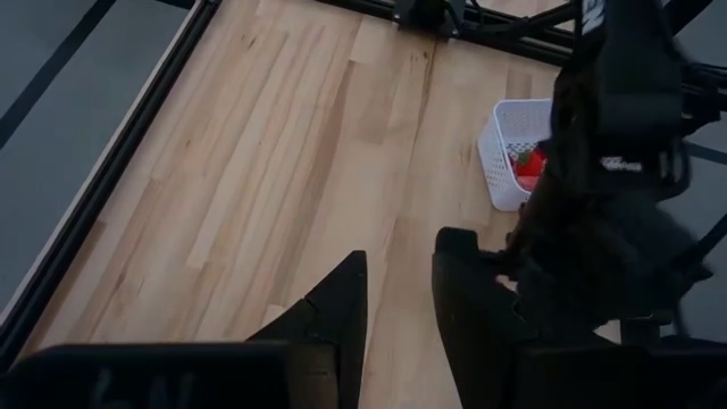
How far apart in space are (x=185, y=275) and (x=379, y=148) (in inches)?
12.84

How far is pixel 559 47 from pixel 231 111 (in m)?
0.612

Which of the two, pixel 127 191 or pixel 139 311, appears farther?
pixel 127 191

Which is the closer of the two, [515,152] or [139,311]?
[139,311]

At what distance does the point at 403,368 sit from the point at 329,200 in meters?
0.244

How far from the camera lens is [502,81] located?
25.88 inches

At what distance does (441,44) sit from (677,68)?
0.475 m

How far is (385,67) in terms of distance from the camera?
637 millimetres

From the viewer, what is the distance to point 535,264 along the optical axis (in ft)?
1.077

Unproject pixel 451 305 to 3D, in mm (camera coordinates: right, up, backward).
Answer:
(20, -23, -88)

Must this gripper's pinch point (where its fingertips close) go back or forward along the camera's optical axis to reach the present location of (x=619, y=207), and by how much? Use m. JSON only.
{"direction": "forward", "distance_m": 0.152}

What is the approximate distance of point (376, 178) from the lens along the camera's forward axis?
0.550 m

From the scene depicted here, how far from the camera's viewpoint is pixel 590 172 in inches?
10.29

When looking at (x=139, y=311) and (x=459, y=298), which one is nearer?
(x=459, y=298)

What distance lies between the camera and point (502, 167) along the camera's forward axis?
508mm

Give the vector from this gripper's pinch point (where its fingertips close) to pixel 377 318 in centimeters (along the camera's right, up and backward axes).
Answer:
(0.5, -12.4, -36.5)

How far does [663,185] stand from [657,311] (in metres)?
0.091

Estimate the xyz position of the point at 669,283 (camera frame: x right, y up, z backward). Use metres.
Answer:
(0.205, -0.051, -0.245)

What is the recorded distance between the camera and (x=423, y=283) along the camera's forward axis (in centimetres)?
49.9

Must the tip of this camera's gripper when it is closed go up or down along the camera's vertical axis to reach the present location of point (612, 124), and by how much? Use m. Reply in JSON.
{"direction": "up", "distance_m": 0.076}

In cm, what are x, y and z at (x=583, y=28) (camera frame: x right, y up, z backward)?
(16.2, 13.3, -27.1)

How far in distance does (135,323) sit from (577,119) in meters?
0.506

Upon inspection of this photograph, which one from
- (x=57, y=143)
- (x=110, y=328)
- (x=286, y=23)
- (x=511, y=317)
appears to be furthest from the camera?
(x=57, y=143)

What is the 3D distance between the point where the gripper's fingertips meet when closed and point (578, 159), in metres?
0.218

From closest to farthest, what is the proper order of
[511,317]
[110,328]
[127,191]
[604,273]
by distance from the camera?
1. [511,317]
2. [604,273]
3. [110,328]
4. [127,191]

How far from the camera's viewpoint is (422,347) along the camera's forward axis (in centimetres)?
46.8

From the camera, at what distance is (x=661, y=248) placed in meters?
0.237
